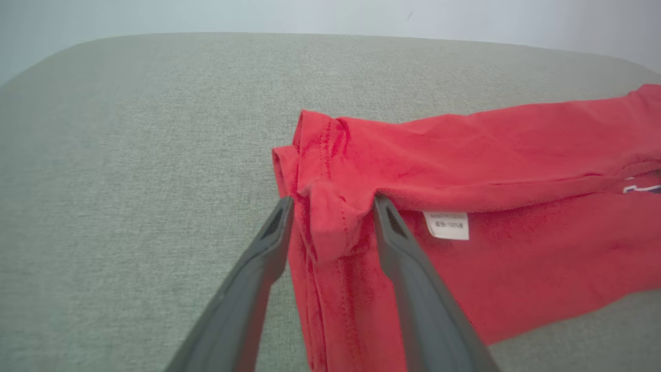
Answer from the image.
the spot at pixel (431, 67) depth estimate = 277 mm
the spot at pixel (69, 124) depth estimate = 186 mm
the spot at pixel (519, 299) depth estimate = 136 mm
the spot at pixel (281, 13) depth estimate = 503 mm
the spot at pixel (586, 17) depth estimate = 551 mm
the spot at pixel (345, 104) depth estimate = 216 mm
